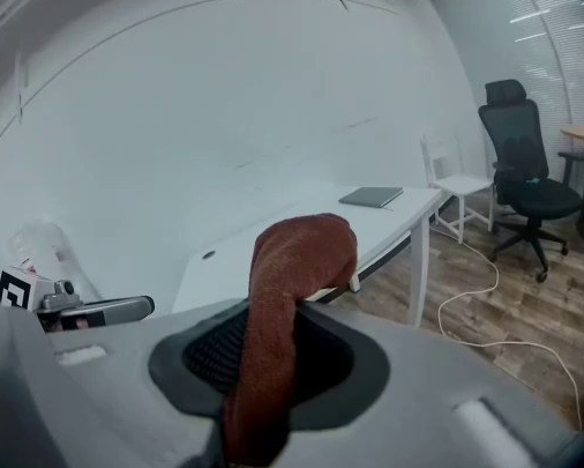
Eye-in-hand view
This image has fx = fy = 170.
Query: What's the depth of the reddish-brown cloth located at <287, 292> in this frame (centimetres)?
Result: 10.0 centimetres
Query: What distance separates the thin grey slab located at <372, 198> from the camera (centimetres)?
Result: 65.1 centimetres
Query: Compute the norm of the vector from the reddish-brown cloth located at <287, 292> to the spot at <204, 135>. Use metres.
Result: 0.908 metres
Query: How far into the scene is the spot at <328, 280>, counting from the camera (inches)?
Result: 4.5 inches
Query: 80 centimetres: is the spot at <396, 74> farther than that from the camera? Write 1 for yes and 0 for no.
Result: 1
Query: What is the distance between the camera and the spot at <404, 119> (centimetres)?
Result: 116.6 centimetres
